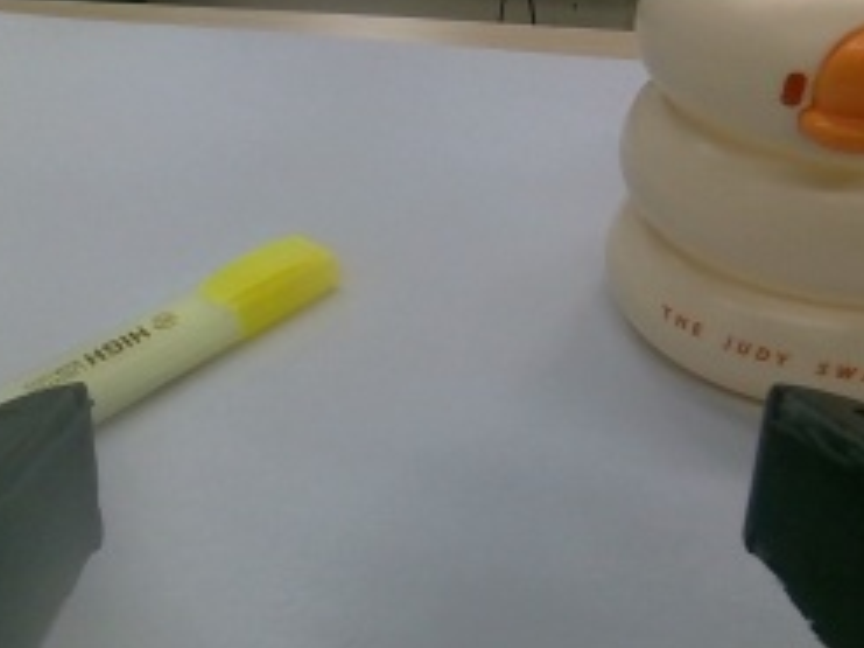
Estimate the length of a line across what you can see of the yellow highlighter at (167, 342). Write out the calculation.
Physical span ≈ 1.9 cm
Endpoints: (153, 317), (184, 372)
Apparent span = √((184 - 153)² + (372 - 317)²) = 63 px
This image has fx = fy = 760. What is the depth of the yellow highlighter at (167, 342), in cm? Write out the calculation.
Depth = focal length · physical span / apparent span = 760 · 1.9 / 63 = 22.9 cm
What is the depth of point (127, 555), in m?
0.177
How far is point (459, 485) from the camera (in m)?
0.183
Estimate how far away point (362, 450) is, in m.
0.195
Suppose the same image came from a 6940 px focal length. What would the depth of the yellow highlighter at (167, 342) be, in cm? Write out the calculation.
Depth = focal length · physical span / apparent span = 6940 · 1.9 / 63 = 209.3 cm
